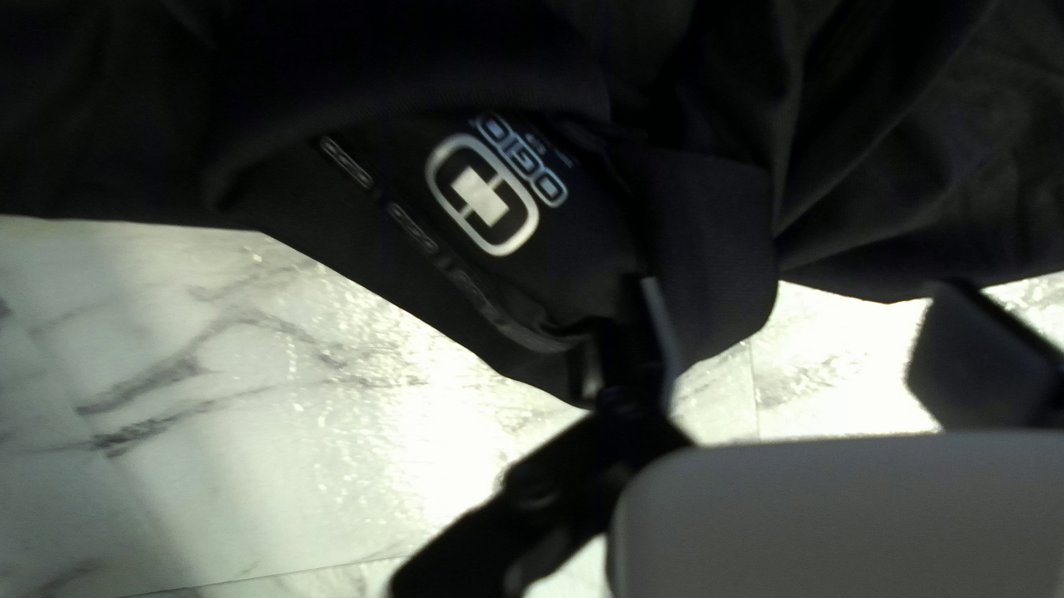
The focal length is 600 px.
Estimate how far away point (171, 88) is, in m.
0.213
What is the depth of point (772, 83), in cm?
18.0
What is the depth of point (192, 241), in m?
0.244
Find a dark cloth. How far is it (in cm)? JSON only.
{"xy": [844, 165], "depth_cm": 18.4}
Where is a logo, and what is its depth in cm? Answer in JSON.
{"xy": [478, 190], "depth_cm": 17.9}
